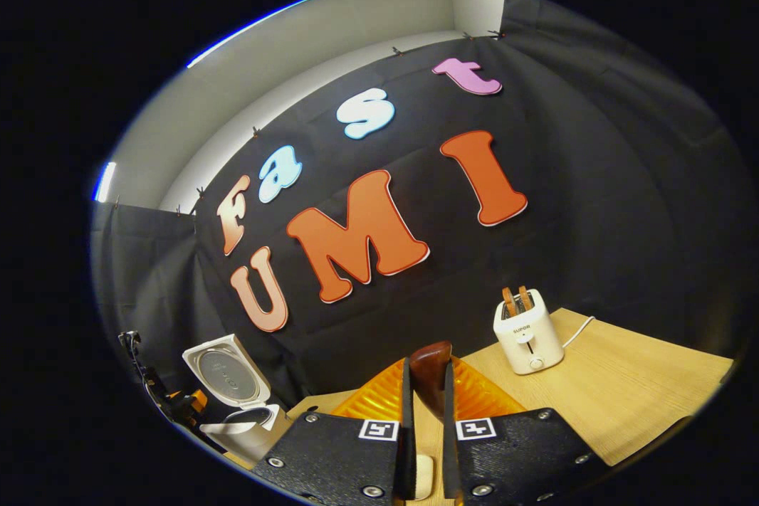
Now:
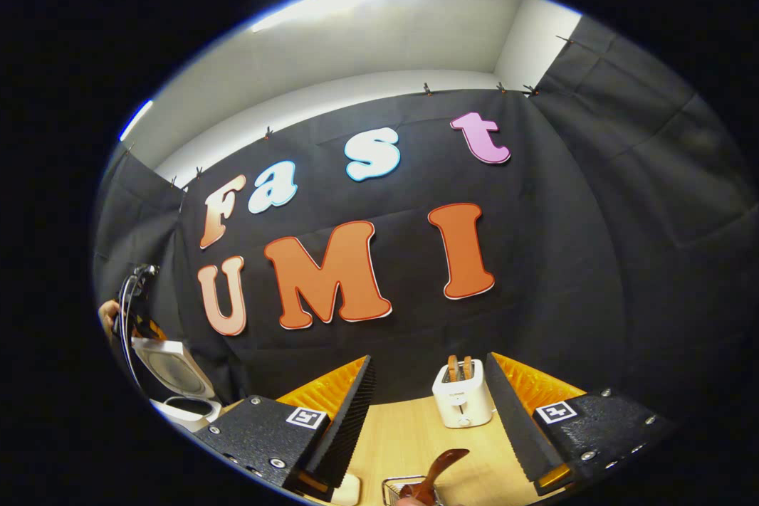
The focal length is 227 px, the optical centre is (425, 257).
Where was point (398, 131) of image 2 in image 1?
[384, 88]
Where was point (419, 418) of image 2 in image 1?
[485, 373]
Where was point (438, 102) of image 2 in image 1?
[413, 58]
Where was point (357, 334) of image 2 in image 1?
[401, 287]
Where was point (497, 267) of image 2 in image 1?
[525, 187]
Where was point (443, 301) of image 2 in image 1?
[481, 230]
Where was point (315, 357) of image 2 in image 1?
[365, 323]
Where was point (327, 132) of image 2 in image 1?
[314, 109]
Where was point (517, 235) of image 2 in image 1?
[535, 154]
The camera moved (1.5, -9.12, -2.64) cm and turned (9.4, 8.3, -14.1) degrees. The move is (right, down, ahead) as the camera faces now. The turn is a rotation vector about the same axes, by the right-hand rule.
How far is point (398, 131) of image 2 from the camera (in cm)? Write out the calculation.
Match in image 1: (384, 88)
Lens distortion: too large to triangulate
Depth ≈ 70.3 cm
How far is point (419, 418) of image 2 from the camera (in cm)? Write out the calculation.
Match in image 1: (485, 373)
Lens distortion: too large to triangulate
Depth ≈ 50.0 cm
